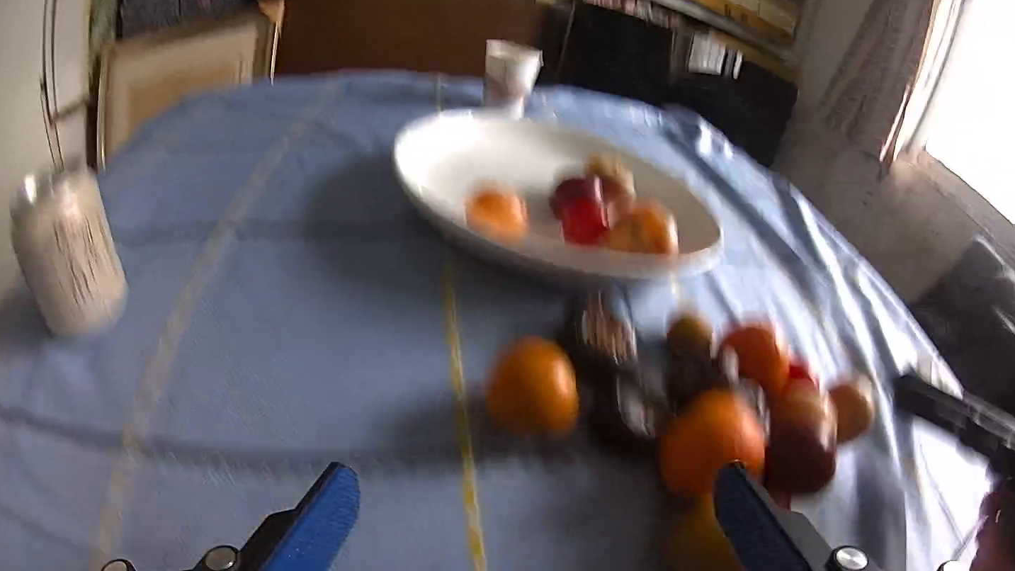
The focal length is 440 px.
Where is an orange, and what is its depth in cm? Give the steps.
Location: (532, 389)
Endpoints: (488, 383), (576, 387)
Span in the image = √((576 − 488)² + (387 − 383)²) = 88 px
Actual span ≈ 3.6 cm
Distance = focal length × actual span ÷ span in the image = 440 × 3.6 ÷ 88 = 18.0 cm
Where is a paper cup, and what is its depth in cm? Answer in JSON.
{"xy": [512, 66], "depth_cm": 45.0}
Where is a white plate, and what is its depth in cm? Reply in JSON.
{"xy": [445, 152], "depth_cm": 33.2}
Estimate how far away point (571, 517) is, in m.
0.17
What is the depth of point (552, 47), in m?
1.13
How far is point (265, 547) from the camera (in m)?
0.07
